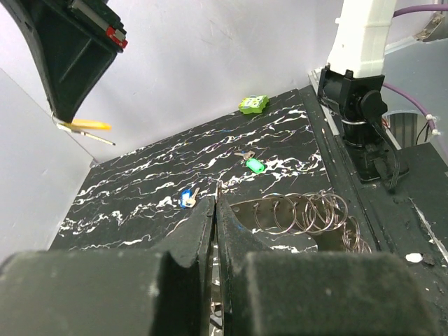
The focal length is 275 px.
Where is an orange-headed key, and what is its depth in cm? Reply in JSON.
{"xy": [87, 125], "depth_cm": 26.6}
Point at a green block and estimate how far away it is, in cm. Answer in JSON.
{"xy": [253, 105], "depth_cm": 69.8}
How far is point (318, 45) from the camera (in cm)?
65.6
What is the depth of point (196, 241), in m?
0.087
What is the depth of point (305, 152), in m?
0.536
